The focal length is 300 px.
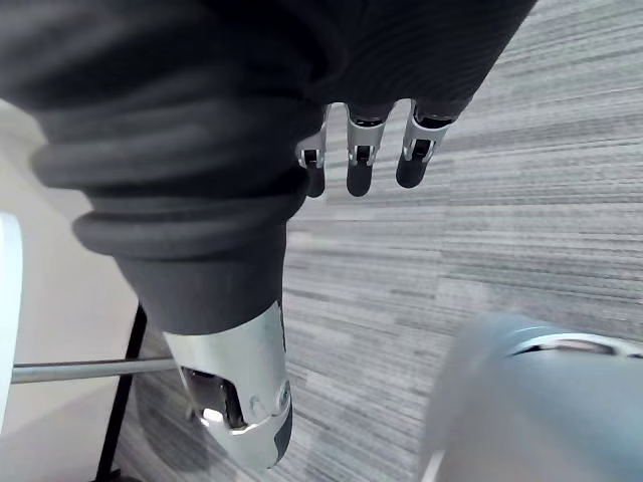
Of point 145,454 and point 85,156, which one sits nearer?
point 85,156

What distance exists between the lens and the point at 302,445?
65.9 cm

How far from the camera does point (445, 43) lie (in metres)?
0.064

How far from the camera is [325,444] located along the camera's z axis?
630 mm

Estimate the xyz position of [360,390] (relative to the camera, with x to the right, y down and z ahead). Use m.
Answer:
(0.092, 0.283, 0.615)

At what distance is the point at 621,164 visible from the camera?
18.26 inches

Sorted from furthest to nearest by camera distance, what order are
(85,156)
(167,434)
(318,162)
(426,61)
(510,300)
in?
1. (167,434)
2. (510,300)
3. (318,162)
4. (426,61)
5. (85,156)

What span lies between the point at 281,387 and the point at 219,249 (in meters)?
0.053

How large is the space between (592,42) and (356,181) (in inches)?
25.37

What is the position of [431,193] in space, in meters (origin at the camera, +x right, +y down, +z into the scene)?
(0.241, -0.120, 0.627)

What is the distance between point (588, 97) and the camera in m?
0.507

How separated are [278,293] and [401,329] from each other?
1.854ft

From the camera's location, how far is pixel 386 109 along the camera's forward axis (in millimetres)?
126

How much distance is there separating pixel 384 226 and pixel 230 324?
0.634 m

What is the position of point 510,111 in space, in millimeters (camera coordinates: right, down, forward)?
(371, -264, 574)

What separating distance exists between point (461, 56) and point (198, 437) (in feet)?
3.424

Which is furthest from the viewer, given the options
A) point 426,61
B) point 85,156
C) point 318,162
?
point 318,162

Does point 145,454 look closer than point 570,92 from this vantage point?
No

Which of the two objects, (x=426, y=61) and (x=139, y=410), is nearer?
(x=426, y=61)

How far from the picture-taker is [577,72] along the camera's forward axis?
52.5cm

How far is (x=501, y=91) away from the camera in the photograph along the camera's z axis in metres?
0.593

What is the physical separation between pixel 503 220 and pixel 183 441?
3.318 feet

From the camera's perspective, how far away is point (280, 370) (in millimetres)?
87
